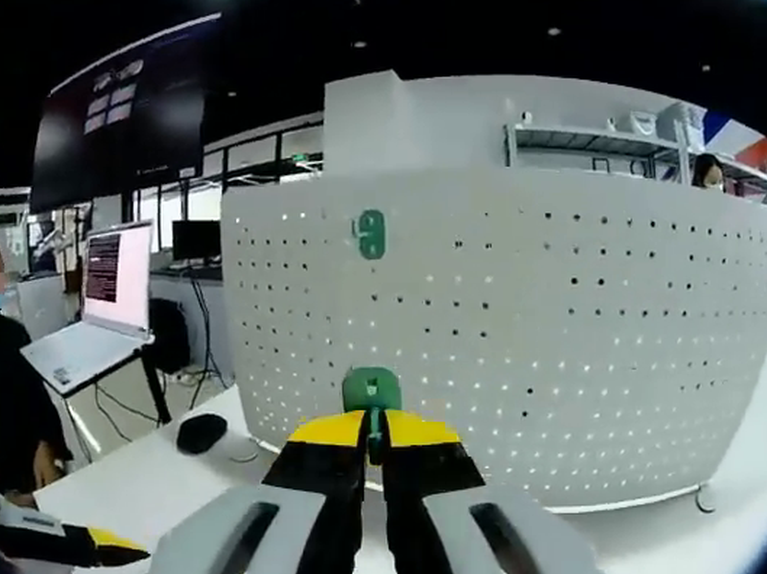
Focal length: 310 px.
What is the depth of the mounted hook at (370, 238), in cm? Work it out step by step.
True span ≈ 4.7 cm
Edge pixels: (368, 209), (372, 259)
Span in the image = √((372 − 368)² + (259 − 209)²) = 50 px
Distance from the camera = focal length × true span ÷ span in the image = 310 × 4.7 ÷ 50 = 29.1 cm
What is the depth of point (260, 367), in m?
0.366
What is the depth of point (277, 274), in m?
0.332
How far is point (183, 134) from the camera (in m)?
0.420
